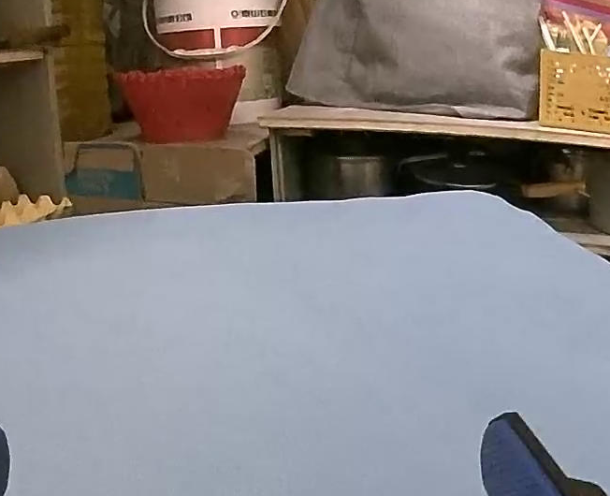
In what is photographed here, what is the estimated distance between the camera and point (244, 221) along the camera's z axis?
60.6 centimetres

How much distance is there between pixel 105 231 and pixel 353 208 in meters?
0.272

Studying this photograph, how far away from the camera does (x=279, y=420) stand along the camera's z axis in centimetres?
29.1

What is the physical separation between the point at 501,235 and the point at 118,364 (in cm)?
39.7

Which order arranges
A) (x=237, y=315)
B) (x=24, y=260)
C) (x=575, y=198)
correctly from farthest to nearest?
1. (x=575, y=198)
2. (x=24, y=260)
3. (x=237, y=315)

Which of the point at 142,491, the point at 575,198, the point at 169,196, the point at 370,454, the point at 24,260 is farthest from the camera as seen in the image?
the point at 575,198

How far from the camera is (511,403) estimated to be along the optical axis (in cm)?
29.7

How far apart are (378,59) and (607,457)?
918 millimetres

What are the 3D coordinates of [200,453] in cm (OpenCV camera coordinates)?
(-4.9, 9.9, 26.4)

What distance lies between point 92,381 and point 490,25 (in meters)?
0.887

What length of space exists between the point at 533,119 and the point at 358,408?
0.835 metres

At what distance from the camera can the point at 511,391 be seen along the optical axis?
309mm

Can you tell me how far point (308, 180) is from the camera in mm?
1110

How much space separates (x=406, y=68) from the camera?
101.2 centimetres

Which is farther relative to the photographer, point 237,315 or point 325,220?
point 325,220

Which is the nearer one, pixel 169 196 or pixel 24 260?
pixel 24 260

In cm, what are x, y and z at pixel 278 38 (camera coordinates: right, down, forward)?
(-5.0, -44.7, 118.0)

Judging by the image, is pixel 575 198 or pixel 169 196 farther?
pixel 575 198

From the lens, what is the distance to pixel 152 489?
237 mm

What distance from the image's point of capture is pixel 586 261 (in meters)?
0.489

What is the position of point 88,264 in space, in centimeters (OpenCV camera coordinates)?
(-19.5, 1.4, 49.6)

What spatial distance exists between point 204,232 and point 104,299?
16.5cm

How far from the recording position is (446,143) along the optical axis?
3.605 ft
